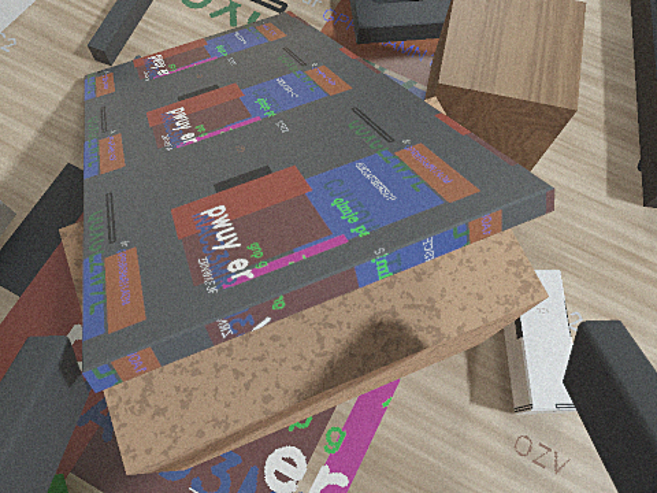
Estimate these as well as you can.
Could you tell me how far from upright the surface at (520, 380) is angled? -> 1°
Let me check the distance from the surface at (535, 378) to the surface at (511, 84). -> 11cm
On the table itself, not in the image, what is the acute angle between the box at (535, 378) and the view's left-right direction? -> 89°
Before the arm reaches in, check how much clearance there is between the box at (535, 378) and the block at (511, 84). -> 5cm
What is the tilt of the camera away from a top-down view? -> 20°
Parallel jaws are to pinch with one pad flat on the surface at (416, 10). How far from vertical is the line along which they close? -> 0°
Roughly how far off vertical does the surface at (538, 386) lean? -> 90°
